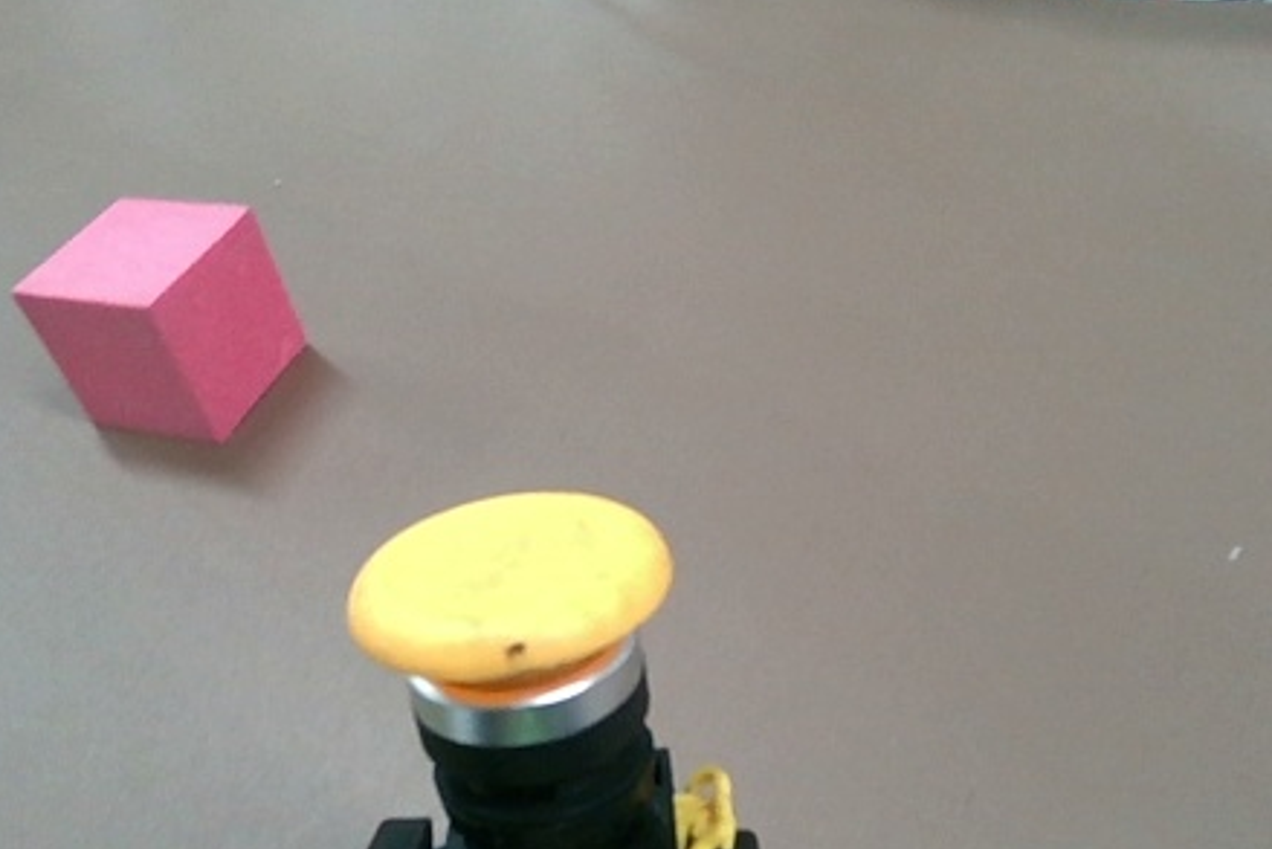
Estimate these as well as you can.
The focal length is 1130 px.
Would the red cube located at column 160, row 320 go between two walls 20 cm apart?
yes
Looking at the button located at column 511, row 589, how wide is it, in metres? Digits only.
0.037
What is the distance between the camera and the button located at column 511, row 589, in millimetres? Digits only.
122
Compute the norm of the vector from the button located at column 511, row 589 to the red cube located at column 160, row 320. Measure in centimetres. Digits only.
27.5
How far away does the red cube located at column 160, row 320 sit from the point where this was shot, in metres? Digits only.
0.351
